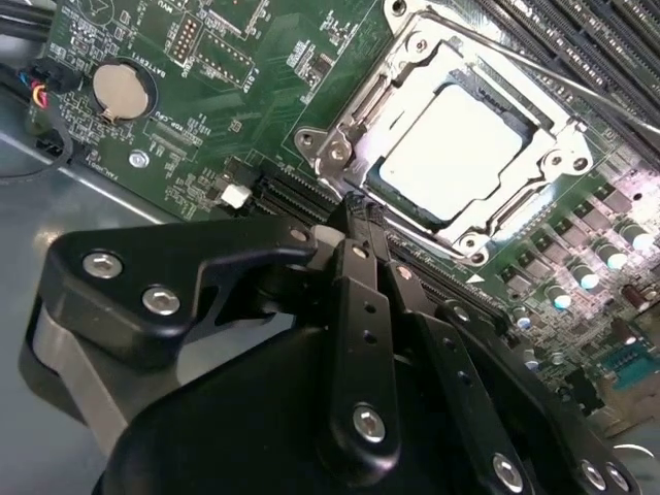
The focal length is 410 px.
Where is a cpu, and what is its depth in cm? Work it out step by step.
Position in the image: (454, 155)
Edges: (416, 203), (490, 109)
Span in the image = sqrt((490 - 416)**2 + (203 - 109)**2) = 120 px
Real span ~ 4.3 cm
Distance from the camera = focal length * real span / span in the image = 410 * 4.3 / 120 = 14.7 cm
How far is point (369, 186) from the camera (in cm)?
16.7
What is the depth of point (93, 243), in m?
0.074
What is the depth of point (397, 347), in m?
0.102
